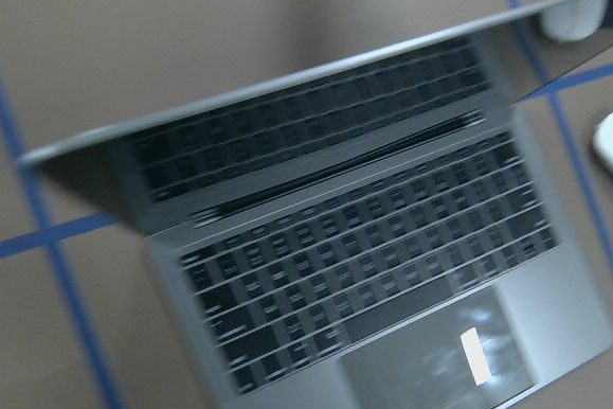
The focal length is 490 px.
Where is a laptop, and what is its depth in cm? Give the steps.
Location: (375, 277)
Endpoints: (183, 332), (533, 141)
Span in the image = sqrt((533 - 183)**2 + (332 - 141)**2) = 399 px
Physical span ~ 30.7 cm
Depth = focal length * physical span / span in the image = 490 * 30.7 / 399 = 37.7 cm
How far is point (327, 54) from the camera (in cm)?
37.0
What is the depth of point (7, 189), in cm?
30.9
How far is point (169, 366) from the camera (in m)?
0.323
